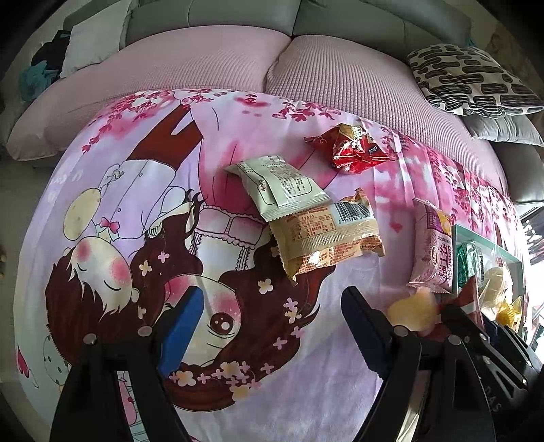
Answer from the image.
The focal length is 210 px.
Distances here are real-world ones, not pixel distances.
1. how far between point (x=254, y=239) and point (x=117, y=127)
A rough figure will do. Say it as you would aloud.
ten inches
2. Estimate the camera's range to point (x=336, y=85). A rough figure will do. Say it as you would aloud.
eleven inches
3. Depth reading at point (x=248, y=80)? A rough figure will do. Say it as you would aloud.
twelve inches
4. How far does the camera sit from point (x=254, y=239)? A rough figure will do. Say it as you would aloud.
seven inches
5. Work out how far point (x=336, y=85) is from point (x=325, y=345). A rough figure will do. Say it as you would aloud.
fifteen inches
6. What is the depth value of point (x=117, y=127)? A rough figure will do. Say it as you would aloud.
eight inches
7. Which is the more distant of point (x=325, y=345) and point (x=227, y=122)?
point (x=227, y=122)
